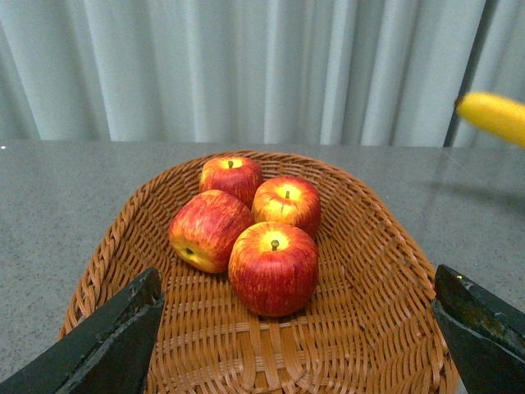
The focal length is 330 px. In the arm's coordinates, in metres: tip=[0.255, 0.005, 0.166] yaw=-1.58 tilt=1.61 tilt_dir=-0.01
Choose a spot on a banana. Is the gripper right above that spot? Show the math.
Banana: at (504, 126)
Where the gripper would land: below the picture
Gap right in the picture ~ 0.249 m
Gap up in the picture ~ 0.262 m
Picture right, in the arm's axes = (cos(yaw), sin(yaw)) = (cos(-1.58), sin(-1.58)) = (-0.009, -1.000)
Picture up, in the arm's axes = (-sin(yaw), cos(yaw)) = (1.000, -0.009)
Move = gap right * picture right + gap up * picture up = 0.249 * (-0.009, -1.000) + 0.262 * (1.000, -0.009) = (0.260, -0.251) m
Goal = tip + move = (0.255, 0.005) + (0.260, -0.251) = (0.515, -0.246) m
Length of the move = sqrt(0.260**2 + (-0.251)**2) = 0.361 m
Lined up (within 0.02 m)? 0.361 >= 0.02, so no
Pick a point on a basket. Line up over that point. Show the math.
Basket: at (367, 336)
Where the gripper would land: below the picture
Gap right in the picture ~ 0.069 m
Gap up in the picture ~ 0.085 m
Picture right, in the arm's axes = (cos(yaw), sin(yaw)) = (cos(-1.58), sin(-1.58)) = (-0.009, -1.000)
Picture up, in the arm's axes = (-sin(yaw), cos(yaw)) = (1.000, -0.009)
Move = gap right * picture right + gap up * picture up = 0.069 * (-0.009, -1.000) + 0.085 * (1.000, -0.009) = (0.084, -0.070) m
Goal = tip + move = (0.255, 0.005) + (0.084, -0.070) = (0.339, -0.065) m
Length of the move = sqrt(0.084**2 + (-0.070)**2) = 0.109 m
Already lined up (within 0.02 m)? 0.109 >= 0.02, so no
